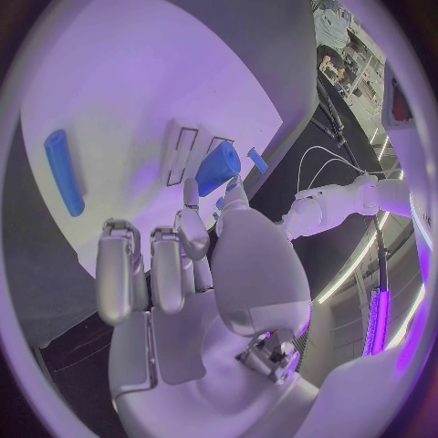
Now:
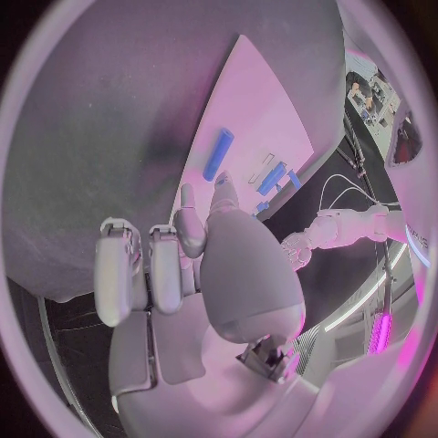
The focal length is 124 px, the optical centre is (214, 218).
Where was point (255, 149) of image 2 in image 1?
[154, 133]
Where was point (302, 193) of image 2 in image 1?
[277, 174]
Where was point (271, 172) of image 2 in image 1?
[205, 161]
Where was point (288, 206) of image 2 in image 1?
[263, 191]
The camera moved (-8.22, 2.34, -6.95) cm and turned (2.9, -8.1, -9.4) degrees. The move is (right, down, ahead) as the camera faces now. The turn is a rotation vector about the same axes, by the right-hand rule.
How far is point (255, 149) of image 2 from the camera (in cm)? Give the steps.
In image 1: (154, 133)
Lens distortion: too large to triangulate
Depth ≈ 15.8 cm
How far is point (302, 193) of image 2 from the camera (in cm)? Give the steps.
In image 1: (277, 174)
Lens distortion: too large to triangulate
Depth ≈ 67.2 cm
